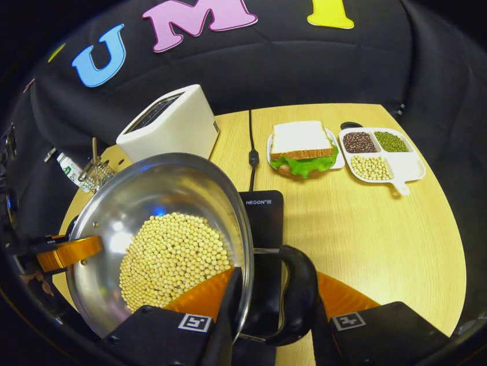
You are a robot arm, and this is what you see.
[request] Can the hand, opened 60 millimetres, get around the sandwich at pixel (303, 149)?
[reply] Nope.
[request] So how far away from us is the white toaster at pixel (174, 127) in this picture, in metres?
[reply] About 0.274 metres.
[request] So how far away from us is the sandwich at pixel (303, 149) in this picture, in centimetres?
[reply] About 29.2 centimetres.
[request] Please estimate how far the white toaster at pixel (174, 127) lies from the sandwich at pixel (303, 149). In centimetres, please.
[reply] About 22.2 centimetres.
